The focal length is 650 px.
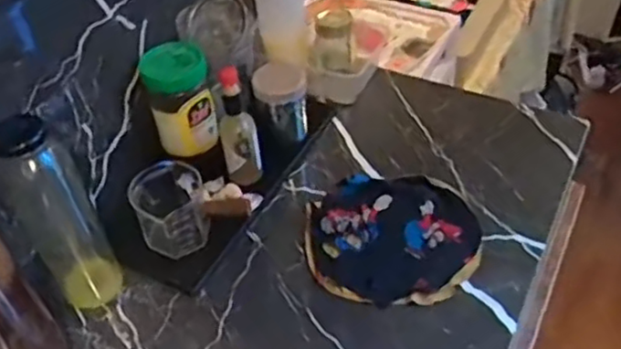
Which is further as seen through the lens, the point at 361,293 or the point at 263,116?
the point at 263,116

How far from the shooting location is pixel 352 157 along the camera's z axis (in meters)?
0.729

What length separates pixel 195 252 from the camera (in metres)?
0.645

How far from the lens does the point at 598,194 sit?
1687 mm

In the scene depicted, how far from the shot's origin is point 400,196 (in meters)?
0.675

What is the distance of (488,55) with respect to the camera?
1.075m

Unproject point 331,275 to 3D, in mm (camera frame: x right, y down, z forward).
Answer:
(20, 96, 615)

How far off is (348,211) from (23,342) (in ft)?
1.052

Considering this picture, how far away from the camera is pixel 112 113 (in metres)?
0.658

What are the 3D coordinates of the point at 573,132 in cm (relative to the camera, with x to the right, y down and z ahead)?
(30.5, -4.8, 74.9)

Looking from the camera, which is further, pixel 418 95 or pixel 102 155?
pixel 418 95

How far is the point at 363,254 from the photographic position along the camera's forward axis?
62.9 cm

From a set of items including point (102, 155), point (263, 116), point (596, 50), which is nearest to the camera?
point (102, 155)

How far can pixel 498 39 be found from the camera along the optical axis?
1.084m

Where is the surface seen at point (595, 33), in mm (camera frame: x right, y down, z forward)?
(1059, -523, 2400)

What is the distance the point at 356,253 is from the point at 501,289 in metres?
0.138

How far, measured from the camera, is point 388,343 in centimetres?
56.2

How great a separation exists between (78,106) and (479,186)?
0.417m

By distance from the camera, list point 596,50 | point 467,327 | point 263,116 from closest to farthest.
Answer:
point 467,327 → point 263,116 → point 596,50

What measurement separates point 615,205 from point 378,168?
121.5cm

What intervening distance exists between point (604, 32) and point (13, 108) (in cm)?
230.5
